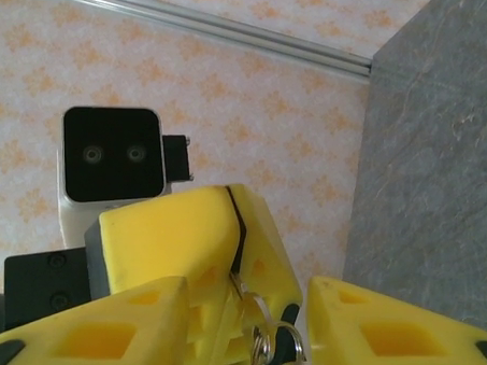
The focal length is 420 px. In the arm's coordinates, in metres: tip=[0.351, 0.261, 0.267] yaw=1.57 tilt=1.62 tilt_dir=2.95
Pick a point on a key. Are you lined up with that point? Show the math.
Key: at (246, 296)
Where the gripper would land if it went straight down: (249, 295)
Error right in the picture ≈ -0.005 m
Error up in the picture ≈ 0.006 m
Picture right, in the arm's axes = (cos(yaw), sin(yaw)) = (cos(1.57), sin(1.57)) = (0.001, 1.000)
Picture up, in the arm's axes = (-sin(yaw), cos(yaw)) = (-1.000, 0.001)
Move = error right × picture right + error up × picture up = -0.005 × (0.001, 1.000) + 0.006 × (-1.000, 0.001) = (-0.006, -0.005) m
Goal = tip + move = (0.351, 0.261) + (-0.006, -0.005) = (0.345, 0.256) m
Length of the move = √((-0.006)² + (-0.005)²) = 0.008 m
Lined up (within 0.02 m)? 0.008 < 0.02, so yes
